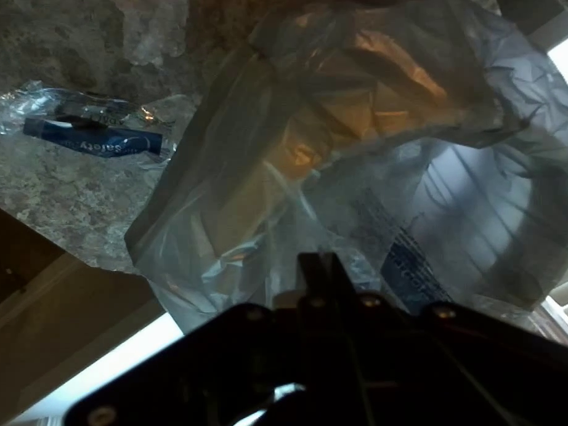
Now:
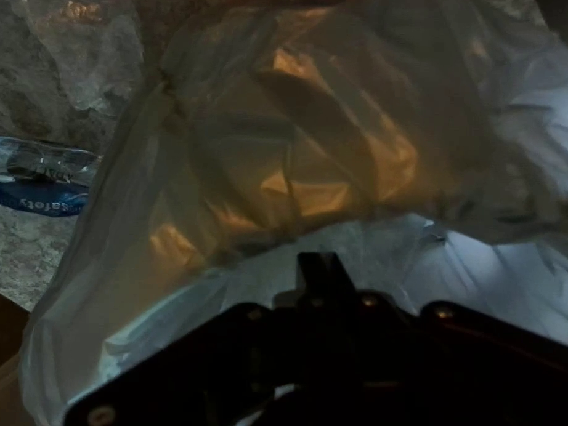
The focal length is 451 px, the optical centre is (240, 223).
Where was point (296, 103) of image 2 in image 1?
[375, 64]
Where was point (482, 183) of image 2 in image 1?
[479, 111]
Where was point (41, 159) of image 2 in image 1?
[86, 108]
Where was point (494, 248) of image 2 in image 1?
[464, 163]
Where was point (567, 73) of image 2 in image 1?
[521, 49]
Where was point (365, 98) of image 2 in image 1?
[415, 62]
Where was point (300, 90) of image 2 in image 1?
[377, 57]
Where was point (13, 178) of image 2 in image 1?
[70, 124]
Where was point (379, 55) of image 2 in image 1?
[421, 36]
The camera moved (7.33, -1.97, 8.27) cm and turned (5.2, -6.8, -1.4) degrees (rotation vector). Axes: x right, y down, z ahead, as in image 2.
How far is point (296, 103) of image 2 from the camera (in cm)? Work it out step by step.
In image 1: (375, 64)
Lens distortion: small
Without the rotation = (375, 64) rotated by (-5.2, 6.8, 1.4) degrees = (435, 107)
Shift in x = 435 - 296 = 139 px
Pixels from centre = 435 - 240 = 195 px
Depth = (focal length * move right - pixels from centre * move ahead) / shift = (451 * 7.33 - 195 * 8.27) / 139 = (3305.83 - 1612.65) / 139 = 1693.18 / 139 = 12.2 cm
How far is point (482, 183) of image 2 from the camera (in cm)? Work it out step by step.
In image 1: (479, 111)
Lens distortion: small
Without the rotation = (479, 111) rotated by (-5.2, 6.8, 1.4) degrees = (550, 154)
Shift in x = 550 - 482 = 68 px
Pixels from centre = 550 - 240 = 310 px
Depth = (focal length * move right - pixels from centre * move ahead) / shift = (451 * 7.33 - 310 * 8.27) / 68 = (3305.83 - 2563.7) / 68 = 742.13 / 68 = 10.9 cm
